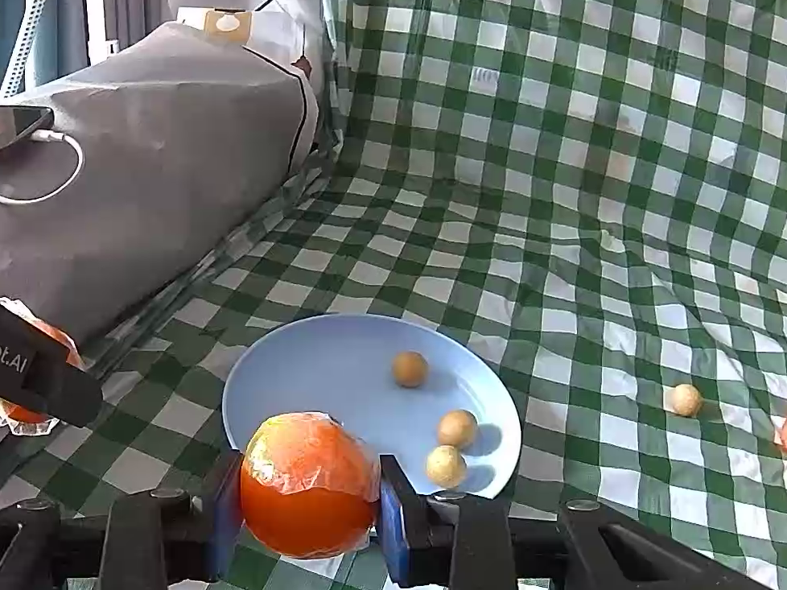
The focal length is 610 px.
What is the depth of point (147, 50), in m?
0.541
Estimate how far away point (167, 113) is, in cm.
46.8
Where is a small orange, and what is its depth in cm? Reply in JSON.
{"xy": [310, 485], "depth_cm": 12.1}
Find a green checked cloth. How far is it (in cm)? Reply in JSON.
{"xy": [632, 144], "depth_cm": 61.4}
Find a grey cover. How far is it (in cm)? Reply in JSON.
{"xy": [189, 126], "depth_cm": 48.3}
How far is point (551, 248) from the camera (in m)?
0.603
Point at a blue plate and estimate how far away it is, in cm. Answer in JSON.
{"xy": [327, 362], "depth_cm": 44.6}
